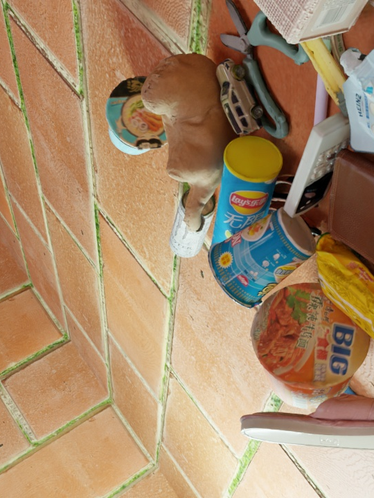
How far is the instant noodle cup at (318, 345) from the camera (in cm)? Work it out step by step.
Edges: (263, 301), (346, 388)
True size: about 16.0 cm
Size in the image = sqrt((346 - 263)^2 + (388 - 301)^2) = 120 px
Focal length: about 640 px
Depth = focal length * true size / size in the image = 640 * 16.0 / 120 = 85.3 cm
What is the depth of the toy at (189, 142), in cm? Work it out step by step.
Edges: (148, 75), (200, 225)
True size: about 20.3 cm
Size in the image = sqrt((200 - 148)^2 + (225 - 75)^2) = 159 px
Depth = focal length * true size / size in the image = 640 * 20.3 / 159 = 81.7 cm
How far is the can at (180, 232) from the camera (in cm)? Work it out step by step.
Edges: (188, 190), (174, 253)
True size: about 10.6 cm
Size in the image = sqrt((188 - 174)^2 + (253 - 190)^2) = 65 px
Depth = focal length * true size / size in the image = 640 * 10.6 / 65 = 104.4 cm
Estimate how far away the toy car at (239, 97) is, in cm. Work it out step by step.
Edges: (222, 62), (253, 132)
True size: about 9.1 cm
Size in the image = sqrt((253 - 222)^2 + (132 - 62)^2) = 77 px
Depth = focal length * true size / size in the image = 640 * 9.1 / 77 = 75.6 cm
